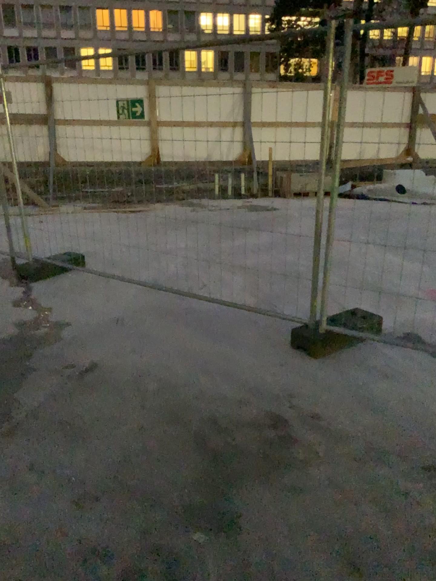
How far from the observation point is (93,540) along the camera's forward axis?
1.75 m

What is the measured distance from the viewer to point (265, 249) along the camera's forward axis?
3.33 metres

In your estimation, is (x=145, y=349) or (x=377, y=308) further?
(x=377, y=308)

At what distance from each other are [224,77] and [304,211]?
40.1 inches

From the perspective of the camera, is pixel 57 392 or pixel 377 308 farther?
pixel 377 308

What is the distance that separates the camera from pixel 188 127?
340cm

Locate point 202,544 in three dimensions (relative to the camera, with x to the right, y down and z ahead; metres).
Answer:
(-0.05, 0.95, 1.74)

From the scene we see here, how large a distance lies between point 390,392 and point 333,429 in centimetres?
52

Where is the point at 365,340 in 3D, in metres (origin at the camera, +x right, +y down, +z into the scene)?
(1.04, 0.39, 3.36)

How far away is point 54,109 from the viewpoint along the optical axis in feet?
13.5

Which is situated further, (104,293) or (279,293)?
(104,293)

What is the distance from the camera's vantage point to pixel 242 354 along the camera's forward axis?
3172mm

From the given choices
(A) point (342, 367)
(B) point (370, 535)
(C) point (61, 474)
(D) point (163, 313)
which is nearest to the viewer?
(B) point (370, 535)

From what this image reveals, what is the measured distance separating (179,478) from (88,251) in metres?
2.83

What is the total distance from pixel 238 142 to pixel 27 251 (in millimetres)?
2600

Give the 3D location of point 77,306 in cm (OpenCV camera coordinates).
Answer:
(-116, 18, 398)

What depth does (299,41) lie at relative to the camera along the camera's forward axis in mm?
2789

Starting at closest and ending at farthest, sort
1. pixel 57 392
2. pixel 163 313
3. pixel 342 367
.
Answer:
1. pixel 57 392
2. pixel 342 367
3. pixel 163 313

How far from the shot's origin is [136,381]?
2826 millimetres

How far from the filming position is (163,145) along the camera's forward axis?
11.7 feet

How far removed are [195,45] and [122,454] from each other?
2.56m

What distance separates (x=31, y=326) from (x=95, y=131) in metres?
1.66

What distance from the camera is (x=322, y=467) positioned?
214 centimetres
